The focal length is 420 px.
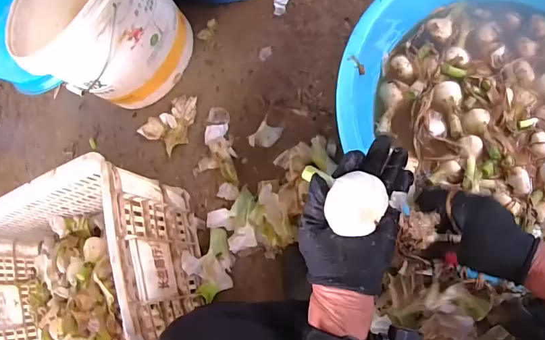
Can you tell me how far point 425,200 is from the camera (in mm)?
414

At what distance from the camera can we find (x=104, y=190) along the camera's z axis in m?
0.567

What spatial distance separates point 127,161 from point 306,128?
0.423 m

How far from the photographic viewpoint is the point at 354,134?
1.889 ft

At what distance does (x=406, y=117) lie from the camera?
24.69 inches

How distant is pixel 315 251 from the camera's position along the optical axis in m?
0.350

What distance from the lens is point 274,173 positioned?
2.558ft

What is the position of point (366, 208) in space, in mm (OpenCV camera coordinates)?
(78, 32, 338)

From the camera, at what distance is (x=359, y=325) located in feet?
1.116

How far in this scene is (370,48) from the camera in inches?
24.17

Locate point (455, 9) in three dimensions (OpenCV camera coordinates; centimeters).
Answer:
(30.0, -28.9, 64.2)

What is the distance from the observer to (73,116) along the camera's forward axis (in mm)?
1011

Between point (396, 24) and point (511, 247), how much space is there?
443mm

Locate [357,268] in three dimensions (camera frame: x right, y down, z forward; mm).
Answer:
(72, 85, 347)
